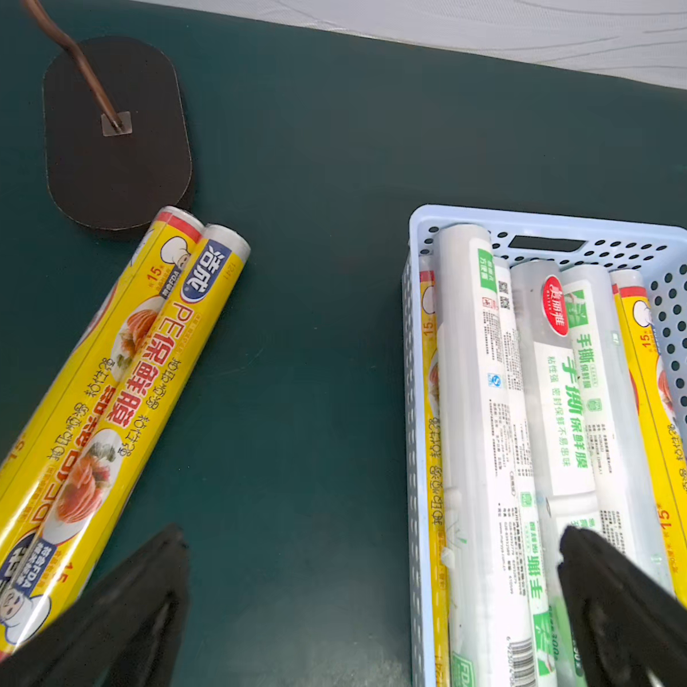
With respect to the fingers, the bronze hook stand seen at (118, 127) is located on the left.
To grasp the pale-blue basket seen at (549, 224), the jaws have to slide right.
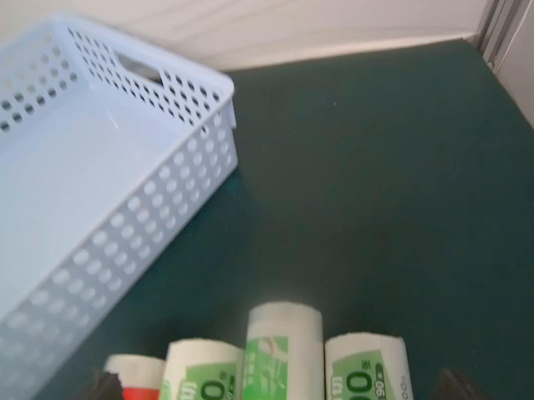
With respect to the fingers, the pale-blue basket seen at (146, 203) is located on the left.
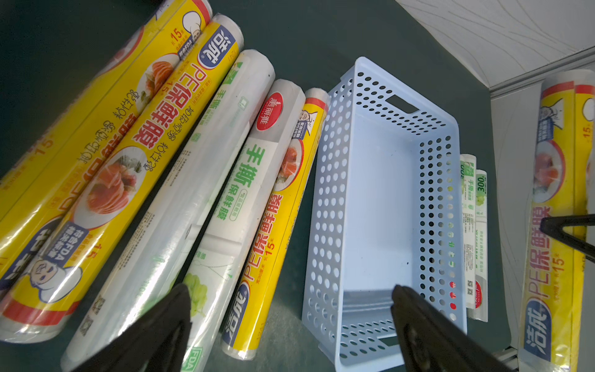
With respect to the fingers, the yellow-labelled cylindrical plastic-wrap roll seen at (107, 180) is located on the left.
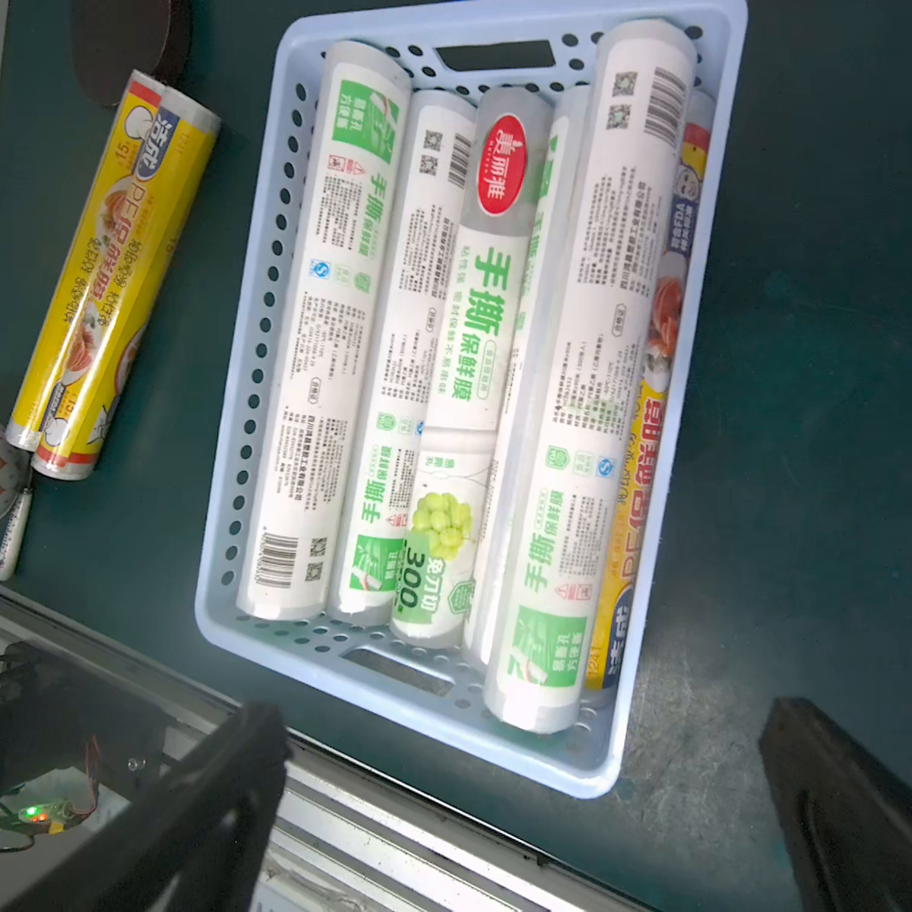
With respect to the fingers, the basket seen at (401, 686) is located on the left.
